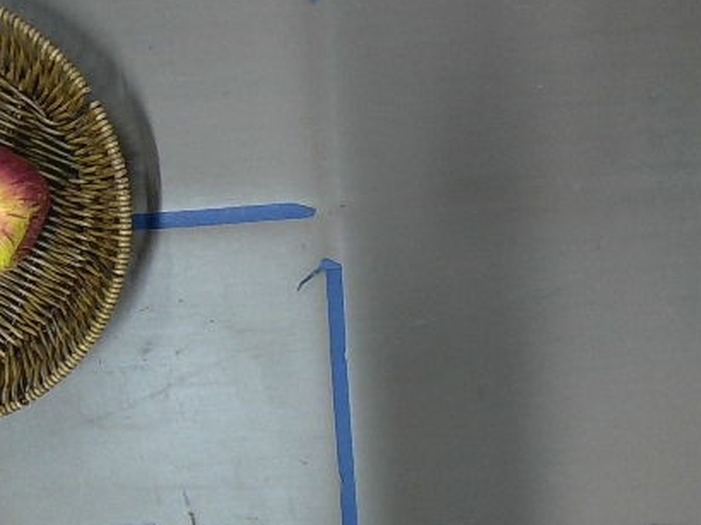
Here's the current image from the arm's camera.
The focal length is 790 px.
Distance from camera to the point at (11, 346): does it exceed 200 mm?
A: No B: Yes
B: Yes
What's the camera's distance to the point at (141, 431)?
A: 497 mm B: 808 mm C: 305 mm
A: 497 mm
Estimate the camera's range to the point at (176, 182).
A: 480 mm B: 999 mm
A: 480 mm
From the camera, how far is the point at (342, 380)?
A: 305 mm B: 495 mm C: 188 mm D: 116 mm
B: 495 mm
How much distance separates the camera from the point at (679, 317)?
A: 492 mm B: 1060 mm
A: 492 mm
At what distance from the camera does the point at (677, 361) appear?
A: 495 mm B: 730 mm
A: 495 mm
